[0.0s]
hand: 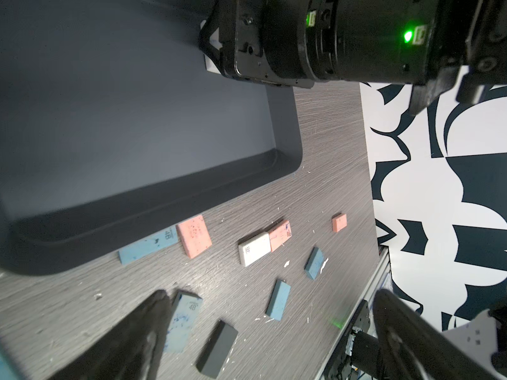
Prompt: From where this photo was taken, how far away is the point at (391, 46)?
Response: Depth: 0.090 m.

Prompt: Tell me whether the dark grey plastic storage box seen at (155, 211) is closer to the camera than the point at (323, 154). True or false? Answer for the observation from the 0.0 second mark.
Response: True.

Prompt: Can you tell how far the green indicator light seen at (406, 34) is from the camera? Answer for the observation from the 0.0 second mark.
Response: About 0.085 m from the camera.

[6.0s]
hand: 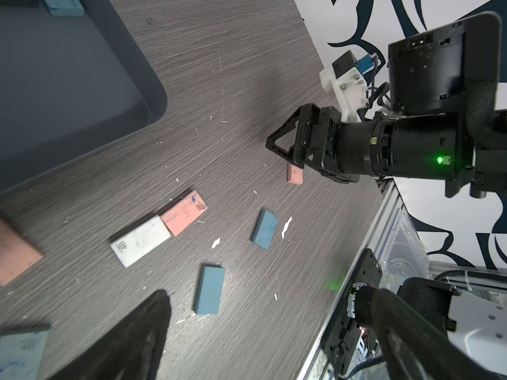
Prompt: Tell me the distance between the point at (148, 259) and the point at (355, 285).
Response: 0.343 m or so.

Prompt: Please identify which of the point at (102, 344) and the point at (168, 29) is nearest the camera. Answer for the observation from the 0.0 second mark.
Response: The point at (102, 344) sits closer.

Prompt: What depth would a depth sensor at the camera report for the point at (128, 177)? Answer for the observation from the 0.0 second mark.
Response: Looks like 0.181 m.

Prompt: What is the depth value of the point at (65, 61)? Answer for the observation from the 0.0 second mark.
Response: Roughly 0.154 m.

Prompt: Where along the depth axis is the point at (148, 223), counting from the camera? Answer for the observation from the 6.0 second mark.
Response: 0.214 m, roughly.

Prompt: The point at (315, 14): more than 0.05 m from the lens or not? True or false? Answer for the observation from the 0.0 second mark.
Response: True.

